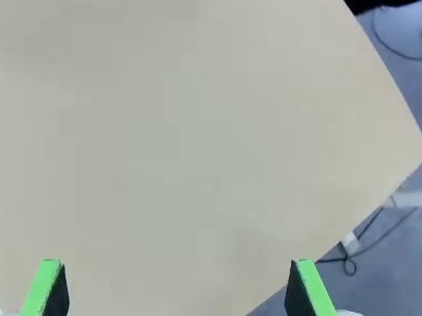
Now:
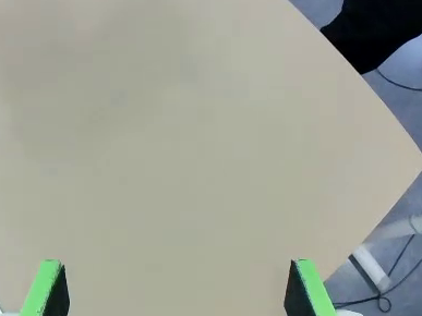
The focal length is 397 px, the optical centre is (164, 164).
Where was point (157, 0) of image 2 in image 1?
out of view
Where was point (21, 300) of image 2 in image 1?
out of view
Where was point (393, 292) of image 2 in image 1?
[360, 256]
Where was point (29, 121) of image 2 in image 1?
[9, 61]
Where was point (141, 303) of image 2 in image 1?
[119, 273]
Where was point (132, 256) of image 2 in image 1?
[114, 222]
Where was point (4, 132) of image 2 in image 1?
out of view
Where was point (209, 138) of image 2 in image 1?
[209, 99]
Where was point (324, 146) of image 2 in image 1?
[329, 122]
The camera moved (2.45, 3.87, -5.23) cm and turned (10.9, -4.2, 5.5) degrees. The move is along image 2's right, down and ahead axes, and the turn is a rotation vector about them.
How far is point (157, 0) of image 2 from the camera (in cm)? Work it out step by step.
In image 1: out of view, so can't triangulate
Depth by eye ≈ 56.9 cm
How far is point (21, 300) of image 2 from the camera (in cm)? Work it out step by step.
In image 1: out of view, so can't triangulate
Depth by eye ≈ 45.6 cm
